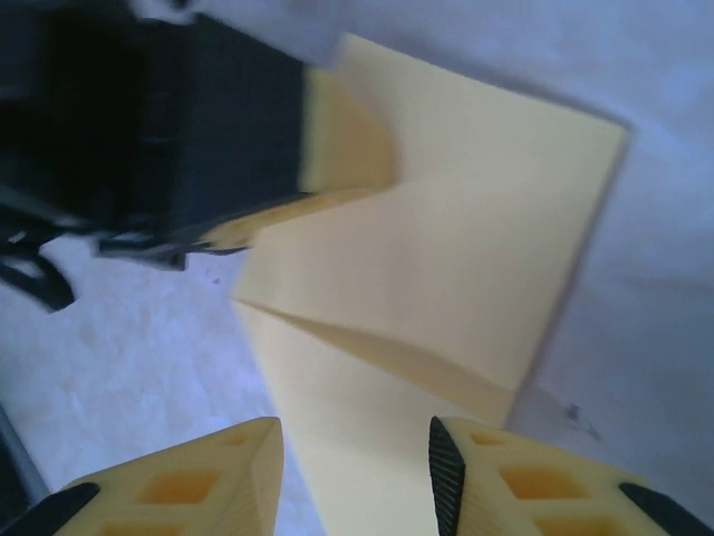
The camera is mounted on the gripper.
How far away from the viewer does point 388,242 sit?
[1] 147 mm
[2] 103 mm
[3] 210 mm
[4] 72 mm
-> [1] 147 mm
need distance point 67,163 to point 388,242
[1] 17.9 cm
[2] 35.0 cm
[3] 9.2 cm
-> [3] 9.2 cm
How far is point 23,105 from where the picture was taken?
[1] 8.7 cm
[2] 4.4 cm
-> [1] 8.7 cm
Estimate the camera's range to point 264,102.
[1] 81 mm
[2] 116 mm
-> [2] 116 mm
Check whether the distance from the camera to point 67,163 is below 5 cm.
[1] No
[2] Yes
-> [1] No
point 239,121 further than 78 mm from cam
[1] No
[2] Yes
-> [2] Yes
